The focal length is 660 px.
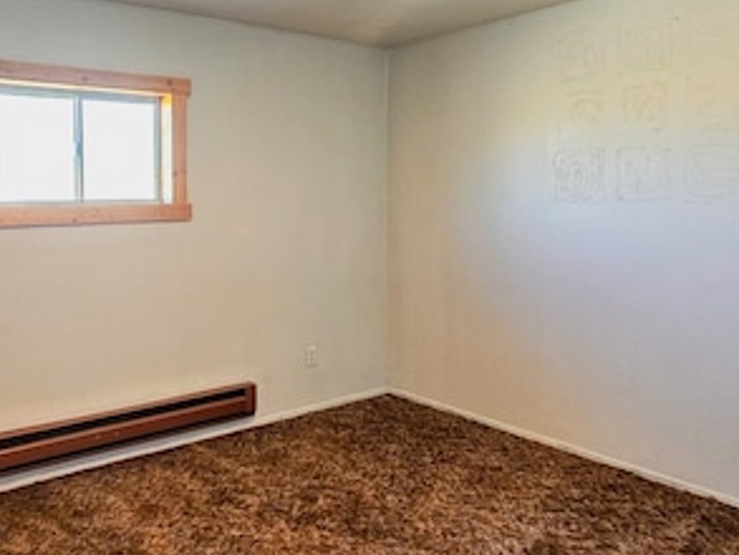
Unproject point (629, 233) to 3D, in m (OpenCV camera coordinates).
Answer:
(1.24, -0.24, 3.39)

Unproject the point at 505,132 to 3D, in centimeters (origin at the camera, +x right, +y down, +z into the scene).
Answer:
(75, -84, 379)

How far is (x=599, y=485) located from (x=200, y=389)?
2.03 m

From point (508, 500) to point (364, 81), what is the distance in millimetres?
2612

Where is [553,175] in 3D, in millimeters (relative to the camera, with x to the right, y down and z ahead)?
(960, -569, 3628)

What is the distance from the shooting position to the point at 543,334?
3776mm

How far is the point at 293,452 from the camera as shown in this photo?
3.55m

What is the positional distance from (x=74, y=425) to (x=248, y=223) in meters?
1.41

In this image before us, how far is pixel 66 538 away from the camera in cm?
259

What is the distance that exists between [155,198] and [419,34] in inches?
74.8

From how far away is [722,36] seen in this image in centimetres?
297

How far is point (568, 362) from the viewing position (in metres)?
3.68

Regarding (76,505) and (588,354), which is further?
(588,354)

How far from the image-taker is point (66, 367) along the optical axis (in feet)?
10.3

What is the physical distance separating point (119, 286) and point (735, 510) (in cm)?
297

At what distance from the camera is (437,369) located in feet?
14.3

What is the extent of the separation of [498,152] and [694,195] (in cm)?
106

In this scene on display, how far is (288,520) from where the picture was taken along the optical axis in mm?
2833

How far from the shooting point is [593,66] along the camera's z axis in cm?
339

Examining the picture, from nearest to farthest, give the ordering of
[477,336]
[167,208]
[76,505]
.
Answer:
[76,505] < [167,208] < [477,336]

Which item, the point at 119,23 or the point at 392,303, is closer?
the point at 119,23

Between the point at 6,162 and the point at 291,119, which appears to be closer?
the point at 6,162

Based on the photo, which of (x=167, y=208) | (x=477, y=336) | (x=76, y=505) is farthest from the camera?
(x=477, y=336)
